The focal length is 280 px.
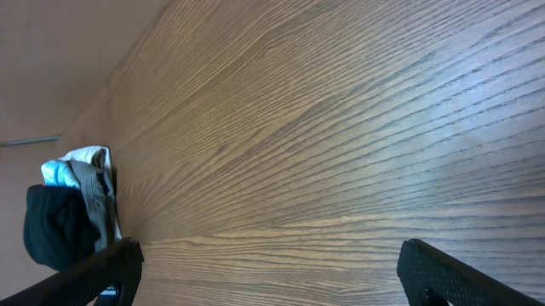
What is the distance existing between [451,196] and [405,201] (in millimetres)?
35

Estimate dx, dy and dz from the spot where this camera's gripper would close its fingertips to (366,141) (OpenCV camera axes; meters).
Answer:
(0.091, -0.044, 0.164)

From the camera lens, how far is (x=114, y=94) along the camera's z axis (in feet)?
1.972

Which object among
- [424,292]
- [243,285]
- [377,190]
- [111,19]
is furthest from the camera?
[111,19]

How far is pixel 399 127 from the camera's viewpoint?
24.0cm

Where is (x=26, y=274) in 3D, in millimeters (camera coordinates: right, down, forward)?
(-713, 360, 803)

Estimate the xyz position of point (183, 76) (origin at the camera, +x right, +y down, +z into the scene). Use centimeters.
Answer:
(-13.6, -11.8, 43.3)

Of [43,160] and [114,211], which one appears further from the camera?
[43,160]

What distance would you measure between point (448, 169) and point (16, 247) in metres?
1.093

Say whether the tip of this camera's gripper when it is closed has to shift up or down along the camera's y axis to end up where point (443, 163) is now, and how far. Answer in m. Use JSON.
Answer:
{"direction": "up", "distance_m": 0.025}

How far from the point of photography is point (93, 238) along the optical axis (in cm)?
59.8

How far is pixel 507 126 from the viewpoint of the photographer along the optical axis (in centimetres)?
19.4

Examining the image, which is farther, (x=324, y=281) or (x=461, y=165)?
(x=324, y=281)

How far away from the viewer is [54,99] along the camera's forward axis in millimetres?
644

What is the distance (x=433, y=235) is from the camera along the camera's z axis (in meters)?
0.229

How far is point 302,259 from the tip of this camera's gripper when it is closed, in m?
0.242

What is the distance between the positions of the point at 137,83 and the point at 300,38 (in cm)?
37.1

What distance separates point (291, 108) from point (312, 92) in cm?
3.2

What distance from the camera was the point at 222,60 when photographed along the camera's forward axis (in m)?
0.375

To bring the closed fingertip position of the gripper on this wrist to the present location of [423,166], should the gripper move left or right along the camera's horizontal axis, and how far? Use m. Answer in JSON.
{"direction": "right", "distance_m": 0.129}

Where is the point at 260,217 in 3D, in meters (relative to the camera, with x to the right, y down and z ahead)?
(-0.013, 0.084, 0.355)

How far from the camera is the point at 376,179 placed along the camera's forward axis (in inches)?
10.07

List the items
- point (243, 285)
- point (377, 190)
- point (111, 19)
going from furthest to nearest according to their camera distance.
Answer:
point (111, 19)
point (243, 285)
point (377, 190)

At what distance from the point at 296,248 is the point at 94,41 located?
0.482 meters

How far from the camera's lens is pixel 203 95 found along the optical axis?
1.329ft

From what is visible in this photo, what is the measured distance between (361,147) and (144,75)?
16.86 inches

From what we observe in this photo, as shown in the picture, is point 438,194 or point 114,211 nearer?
point 438,194
